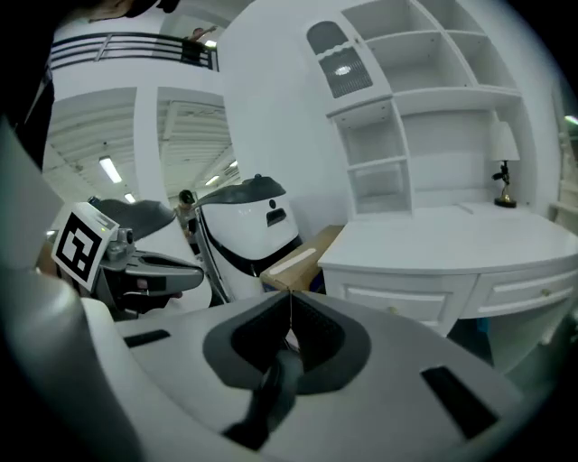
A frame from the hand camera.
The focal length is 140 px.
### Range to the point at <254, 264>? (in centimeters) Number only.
68.7

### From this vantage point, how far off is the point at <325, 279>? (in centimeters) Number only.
38.8

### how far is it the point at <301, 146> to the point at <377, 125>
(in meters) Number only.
0.517

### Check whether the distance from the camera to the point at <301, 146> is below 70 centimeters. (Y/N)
N

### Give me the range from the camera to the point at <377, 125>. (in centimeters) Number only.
57.5

